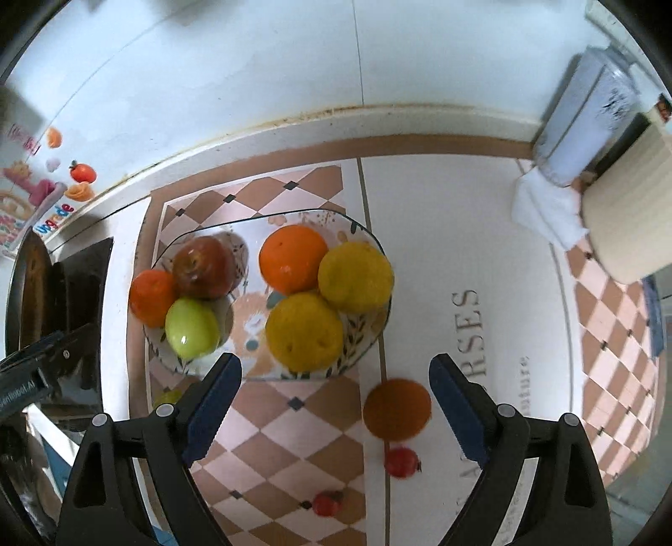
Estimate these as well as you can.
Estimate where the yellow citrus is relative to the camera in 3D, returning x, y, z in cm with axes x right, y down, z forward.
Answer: [1.4, -0.6, 18.3]
